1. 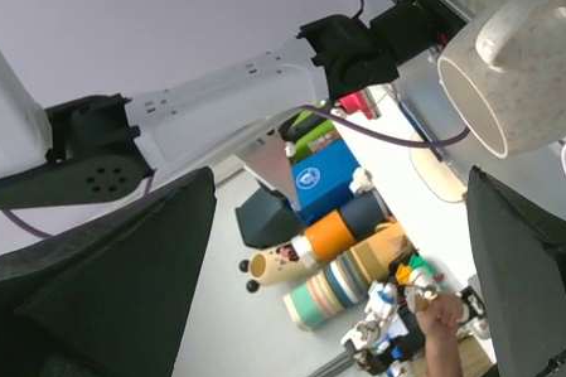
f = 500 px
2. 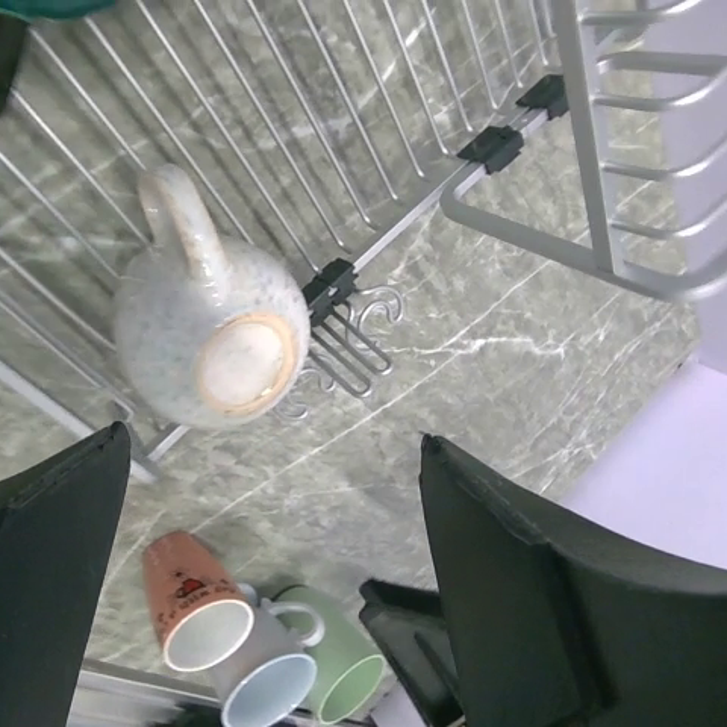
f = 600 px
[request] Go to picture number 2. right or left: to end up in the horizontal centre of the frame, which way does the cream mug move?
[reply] right
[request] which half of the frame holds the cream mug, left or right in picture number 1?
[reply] right
